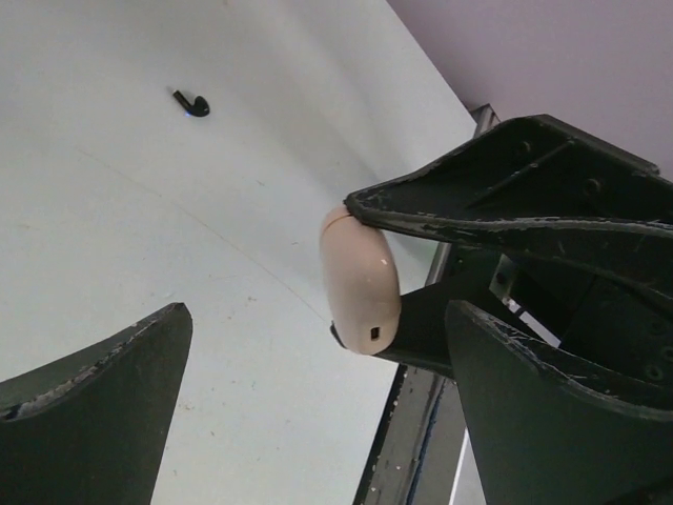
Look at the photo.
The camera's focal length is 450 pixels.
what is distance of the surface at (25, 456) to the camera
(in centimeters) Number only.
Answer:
6.6
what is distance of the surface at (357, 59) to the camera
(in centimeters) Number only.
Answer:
53.8
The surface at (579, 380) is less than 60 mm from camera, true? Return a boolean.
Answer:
False
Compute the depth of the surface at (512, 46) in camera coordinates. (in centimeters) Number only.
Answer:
64.7
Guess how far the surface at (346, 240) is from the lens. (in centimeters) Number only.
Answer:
14.5
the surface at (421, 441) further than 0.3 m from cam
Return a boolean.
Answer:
True
